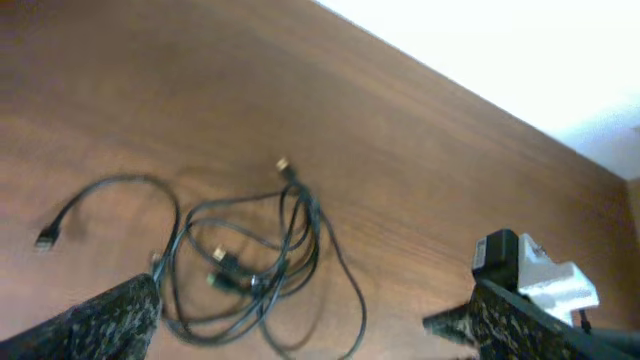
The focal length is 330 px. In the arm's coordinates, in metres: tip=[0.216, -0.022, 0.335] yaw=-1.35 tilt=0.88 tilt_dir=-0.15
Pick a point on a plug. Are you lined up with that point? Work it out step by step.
Plug: at (47, 238)
Spot straight below the gripper: (204, 295)
Error right in the image ≈ -0.169 m
Error up in the image ≈ 0.056 m
Image right, in the arm's axes = (cos(yaw), sin(yaw)) = (cos(-1.35), sin(-1.35)) = (0.219, -0.976)
Image up, in the arm's axes = (-sin(yaw), cos(yaw)) = (0.976, 0.219)
Move = error right * image right + error up * image up = -0.169 * (0.219, -0.976) + 0.056 * (0.976, 0.219) = (0.018, 0.177) m
New position = tip + move = (0.216, -0.022) + (0.018, 0.177) = (0.234, 0.155) m
Distance to move = sqrt(0.018^2 + 0.177^2) = 0.178 m
Lined up (within 0.02 m)? 0.178 >= 0.02, so no
